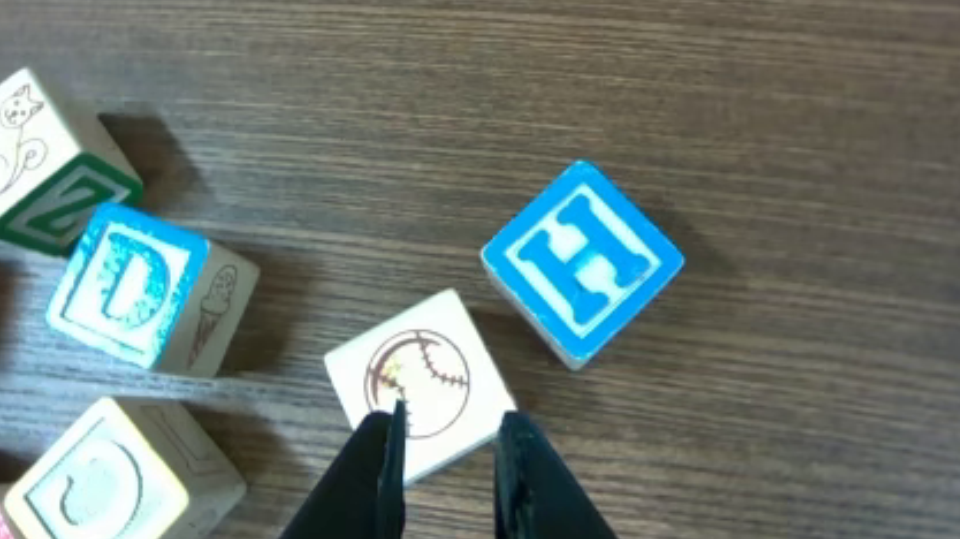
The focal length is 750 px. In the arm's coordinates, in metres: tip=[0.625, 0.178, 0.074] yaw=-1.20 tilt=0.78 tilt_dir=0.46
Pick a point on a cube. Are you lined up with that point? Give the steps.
Cube: pixel (33, 162)
Spot straight below the gripper: (472, 445)
Error right in the image ≈ -0.101 m
Error up in the image ≈ 0.061 m
Image right, in the arm's axes = (cos(yaw), sin(yaw)) = (cos(-1.20), sin(-1.20)) = (0.362, -0.932)
Image up, in the arm's axes = (-sin(yaw), cos(yaw)) = (0.932, 0.362)
Move = error right × image right + error up × image up = -0.101 × (0.362, -0.932) + 0.061 × (0.932, 0.362) = (0.020, 0.116) m
Goal = tip + move = (0.625, 0.178) + (0.020, 0.116) = (0.645, 0.294) m
Length of the move = √(0.020² + 0.116²) = 0.118 m
Lined up (within 0.02 m)? 0.118 ≥ 0.02, so no
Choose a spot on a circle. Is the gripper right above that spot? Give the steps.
Circle: pixel (417, 372)
Spot straight below the gripper: (472, 445)
Error right in the image ≈ -0.011 m
Error up in the image ≈ 0.014 m
Image right, in the arm's axes = (cos(yaw), sin(yaw)) = (cos(-1.20), sin(-1.20)) = (0.362, -0.932)
Image up, in the arm's axes = (-sin(yaw), cos(yaw)) = (0.932, 0.362)
Move = error right × image right + error up × image up = -0.011 × (0.362, -0.932) + 0.014 × (0.932, 0.362) = (0.009, 0.015) m
Goal = tip + move = (0.625, 0.178) + (0.009, 0.015) = (0.634, 0.193) m
Length of the move = √(0.009² + 0.015²) = 0.017 m
Lined up (within 0.02 m)? 0.017 < 0.02, so yes
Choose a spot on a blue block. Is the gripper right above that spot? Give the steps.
Blue block: pixel (581, 259)
Spot straight below the gripper: (472, 445)
Error right in the image ≈ 0.021 m
Error up in the image ≈ 0.036 m
Image right, in the arm's axes = (cos(yaw), sin(yaw)) = (cos(-1.20), sin(-1.20)) = (0.362, -0.932)
Image up, in the arm's axes = (-sin(yaw), cos(yaw)) = (0.932, 0.362)
Move = error right × image right + error up × image up = 0.021 × (0.362, -0.932) + 0.036 × (0.932, 0.362) = (0.041, -0.007) m
Goal = tip + move = (0.625, 0.178) + (0.041, -0.007) = (0.666, 0.171) m
Length of the move = √(0.041² + (-0.007)²) = 0.042 m
Lined up (within 0.02 m)? 0.042 ≥ 0.02, so no
